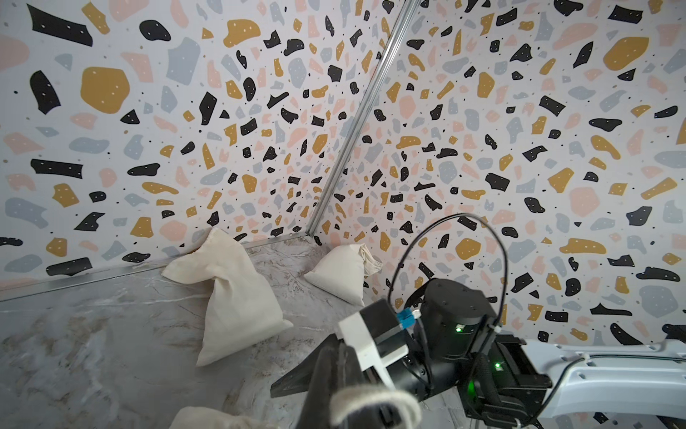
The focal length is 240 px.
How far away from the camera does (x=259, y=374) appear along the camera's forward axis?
461mm

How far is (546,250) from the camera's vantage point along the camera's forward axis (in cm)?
60.6

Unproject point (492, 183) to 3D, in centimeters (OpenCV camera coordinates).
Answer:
(41.5, -10.1, 65.1)

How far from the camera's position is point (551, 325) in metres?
0.619

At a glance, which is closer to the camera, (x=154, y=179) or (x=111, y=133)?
(x=111, y=133)

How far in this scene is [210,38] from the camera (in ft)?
1.349

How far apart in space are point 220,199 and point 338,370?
1.997 ft

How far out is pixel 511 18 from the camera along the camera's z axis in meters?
0.591

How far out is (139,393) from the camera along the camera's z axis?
36.0 centimetres

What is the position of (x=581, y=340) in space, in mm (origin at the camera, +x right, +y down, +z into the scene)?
(598, 270, 590)

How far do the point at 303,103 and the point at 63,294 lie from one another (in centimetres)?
59.7

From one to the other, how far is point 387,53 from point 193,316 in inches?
32.41

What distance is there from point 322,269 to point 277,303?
0.205 meters

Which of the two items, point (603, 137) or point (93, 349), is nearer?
point (93, 349)

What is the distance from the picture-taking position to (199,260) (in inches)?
21.78

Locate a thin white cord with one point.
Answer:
(374, 397)

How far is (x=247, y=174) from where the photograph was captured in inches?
24.47

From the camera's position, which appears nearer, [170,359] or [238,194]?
[170,359]
